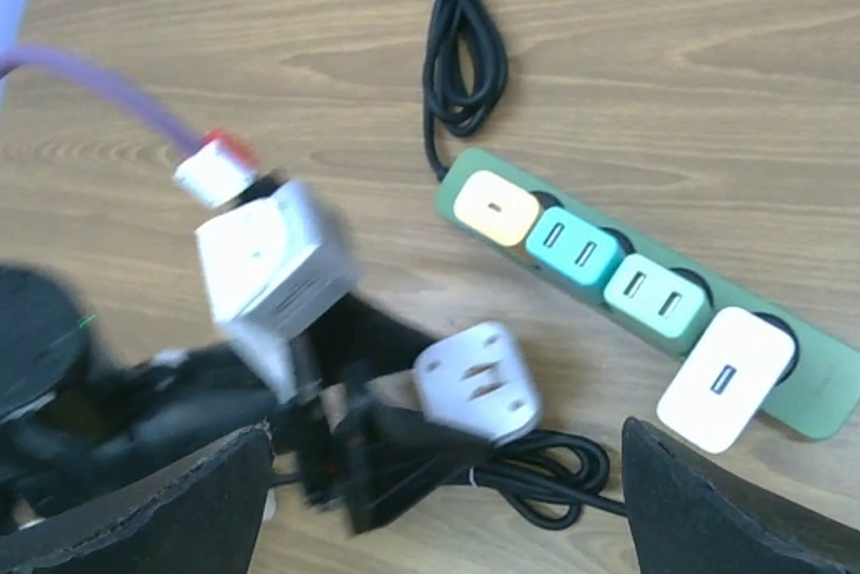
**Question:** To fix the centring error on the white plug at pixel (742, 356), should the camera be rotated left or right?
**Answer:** right

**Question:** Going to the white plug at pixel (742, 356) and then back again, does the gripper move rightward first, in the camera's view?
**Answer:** yes

